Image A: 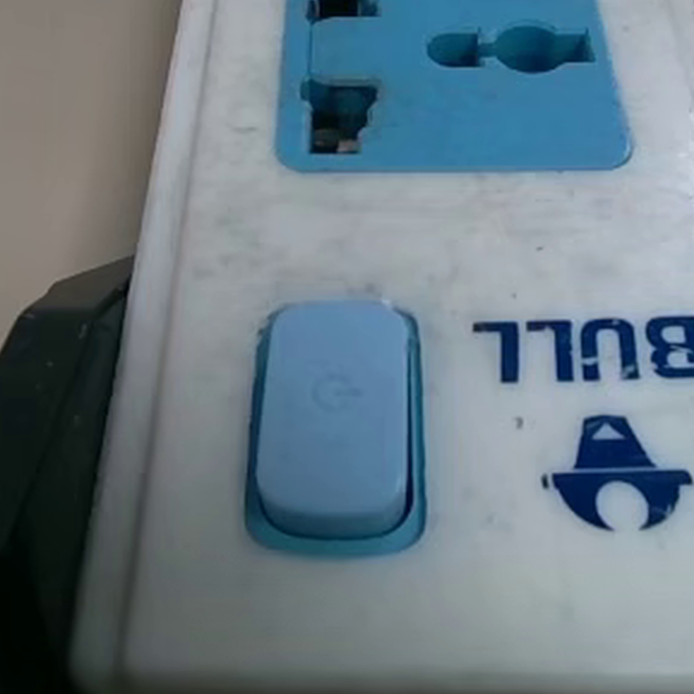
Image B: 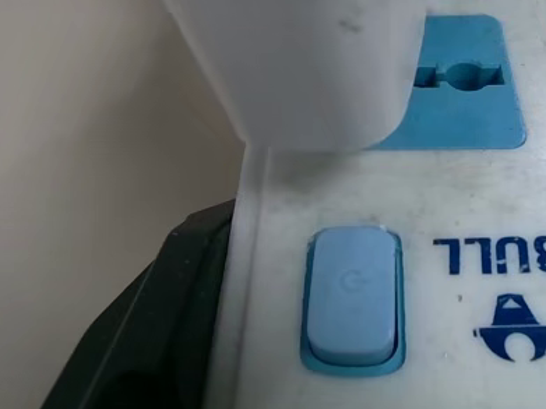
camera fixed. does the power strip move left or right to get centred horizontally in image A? Left.
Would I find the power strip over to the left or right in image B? Right.
